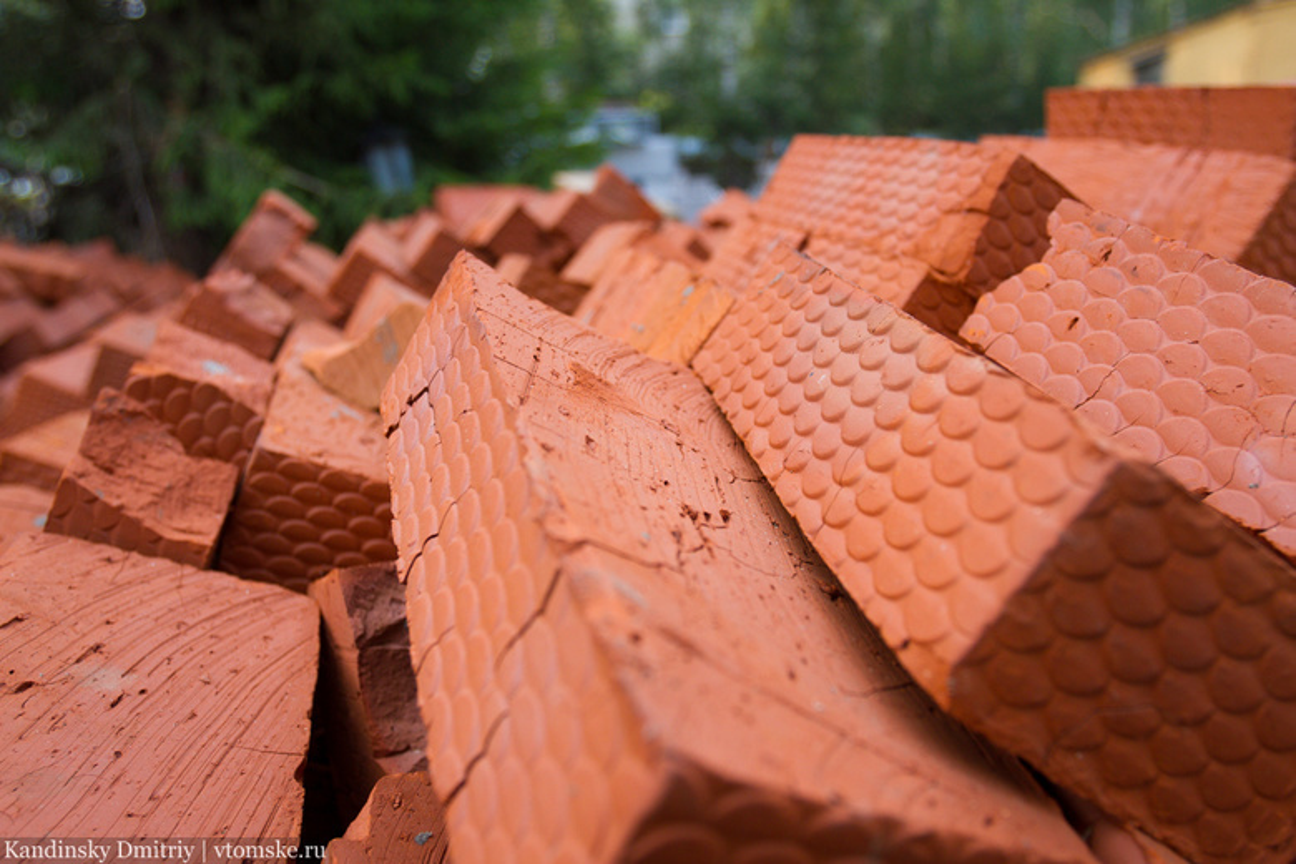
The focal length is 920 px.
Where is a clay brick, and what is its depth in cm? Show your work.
Position in the image: (918, 205)
Edges: (771, 181), (1044, 225)
Span in the image = sqrt((1044 - 771)^2 + (225 - 181)^2) = 277 px
Actual span: about 22.0 cm
Distance from the camera = focal length * actual span / span in the image = 920 * 22.0 / 277 = 73.1 cm
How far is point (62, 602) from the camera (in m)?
0.63
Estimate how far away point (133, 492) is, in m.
0.73
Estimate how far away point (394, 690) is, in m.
0.66
